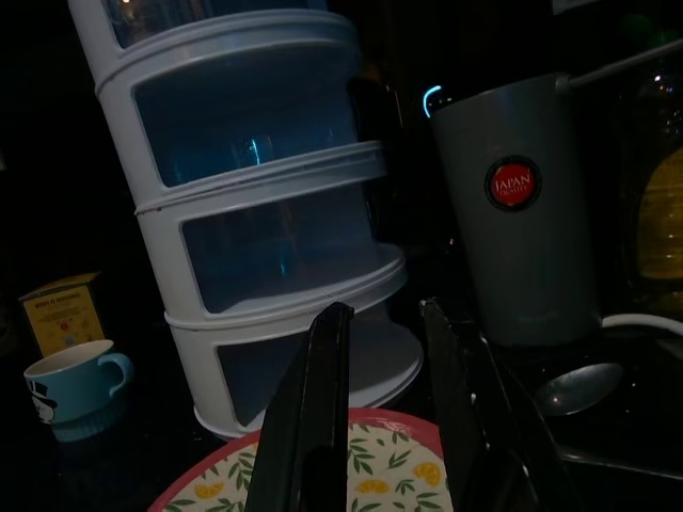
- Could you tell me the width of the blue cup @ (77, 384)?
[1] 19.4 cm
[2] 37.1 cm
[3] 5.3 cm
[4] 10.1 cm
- [4]
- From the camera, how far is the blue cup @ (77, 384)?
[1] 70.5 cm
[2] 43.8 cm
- [2]
